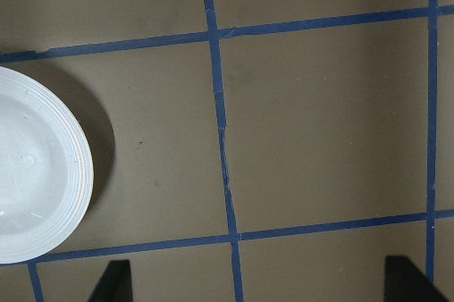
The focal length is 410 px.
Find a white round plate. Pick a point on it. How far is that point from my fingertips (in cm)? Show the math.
Where the fingertips would meet: pixel (255, 269), depth ≈ 16.0 cm
White round plate: pixel (14, 168), depth ≈ 46.0 cm
Forward = object depth − fingertip depth = 46.0 − 16.0 = 30.0 cm
Right of the fingertips ≈ -24.9 cm
Down from the fingertips ≈ 0.0 cm
Total distance = √(forward² + right² + down²) = √(30.0² + (-24.9)² + 0.0²) = 39.0 cm
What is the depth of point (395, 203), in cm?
49.2
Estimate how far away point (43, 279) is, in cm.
49.9
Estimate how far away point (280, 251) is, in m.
0.500
